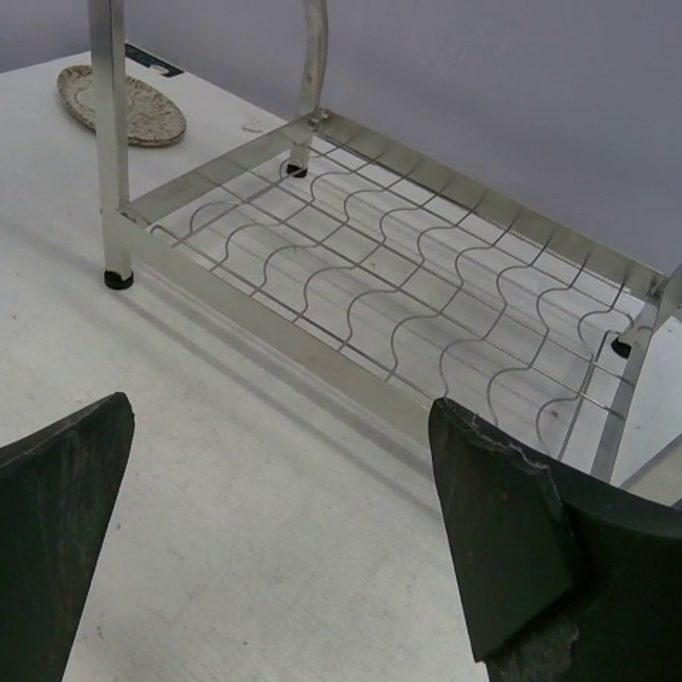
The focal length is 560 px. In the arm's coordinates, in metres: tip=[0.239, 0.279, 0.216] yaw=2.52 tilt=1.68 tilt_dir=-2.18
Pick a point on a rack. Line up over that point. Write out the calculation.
Rack: pixel (391, 273)
Spot straight below the gripper: (227, 650)
Error right in the image ~ 0.120 m
Error up in the image ~ 0.330 m
Image right, in the arm's axes = (cos(yaw), sin(yaw)) = (cos(2.52), sin(2.52)) = (-0.813, 0.582)
Image up, in the arm's axes = (-sin(yaw), cos(yaw)) = (-0.582, -0.813)
Move = error right * image right + error up * image up = 0.120 * (-0.813, 0.582) + 0.330 * (-0.582, -0.813) = (-0.290, -0.198) m
Target = tip + move = (0.239, 0.279) + (-0.290, -0.198) = (-0.051, 0.081) m
Length of the move = sqrt((-0.290)**2 + (-0.198)**2) = 0.351 m
Lined up before moving (within 0.02 m)? 0.351 >= 0.02, so no
